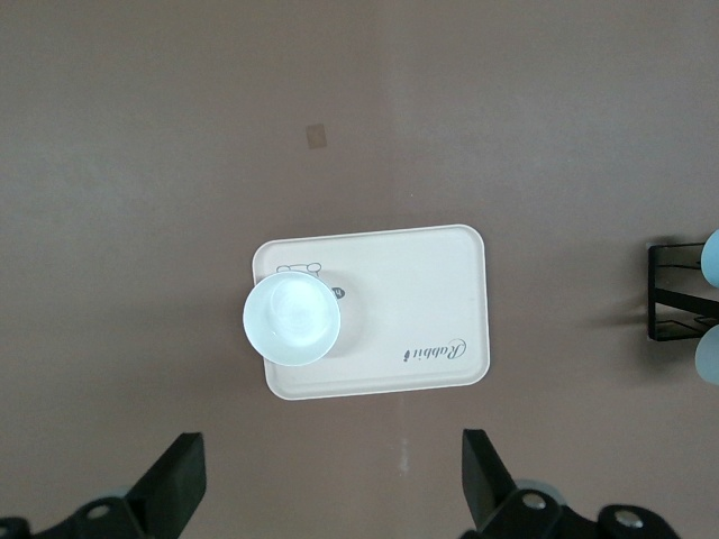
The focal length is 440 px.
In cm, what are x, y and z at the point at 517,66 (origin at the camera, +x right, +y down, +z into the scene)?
(19.6, -26.4, 54.8)

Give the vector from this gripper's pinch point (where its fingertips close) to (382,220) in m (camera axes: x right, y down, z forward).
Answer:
(0.036, -0.133, 0.409)

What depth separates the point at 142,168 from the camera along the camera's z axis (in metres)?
0.564

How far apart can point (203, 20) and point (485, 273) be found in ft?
1.587

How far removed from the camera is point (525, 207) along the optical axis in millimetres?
572

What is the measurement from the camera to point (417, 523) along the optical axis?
24.79 inches

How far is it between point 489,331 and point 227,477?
425mm

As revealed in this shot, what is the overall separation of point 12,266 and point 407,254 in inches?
20.84

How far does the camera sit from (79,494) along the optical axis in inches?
24.51

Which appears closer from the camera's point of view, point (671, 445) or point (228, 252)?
point (228, 252)

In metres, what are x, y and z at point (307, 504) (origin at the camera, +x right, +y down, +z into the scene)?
(-0.081, 0.333, 0.626)

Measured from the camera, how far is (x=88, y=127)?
0.557m

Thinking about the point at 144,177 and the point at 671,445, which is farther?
the point at 671,445

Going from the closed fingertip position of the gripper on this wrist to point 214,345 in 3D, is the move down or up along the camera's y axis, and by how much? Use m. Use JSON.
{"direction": "down", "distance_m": 0.035}

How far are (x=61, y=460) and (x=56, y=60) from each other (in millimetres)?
544

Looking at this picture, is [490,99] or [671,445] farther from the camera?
[671,445]

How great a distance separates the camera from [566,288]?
0.586 m

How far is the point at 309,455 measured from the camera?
0.616 m

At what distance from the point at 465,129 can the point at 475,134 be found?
0.014 m

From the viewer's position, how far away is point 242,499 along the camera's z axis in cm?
62.4

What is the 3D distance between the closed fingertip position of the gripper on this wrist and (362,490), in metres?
0.522

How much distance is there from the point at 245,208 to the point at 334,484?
1.338ft

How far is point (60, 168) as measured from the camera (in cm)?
56.3

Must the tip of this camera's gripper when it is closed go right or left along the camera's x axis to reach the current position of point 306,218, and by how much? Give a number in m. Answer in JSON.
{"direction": "left", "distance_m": 0.064}

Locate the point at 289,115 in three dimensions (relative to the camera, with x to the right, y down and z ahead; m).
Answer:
(-0.094, -0.204, 0.555)
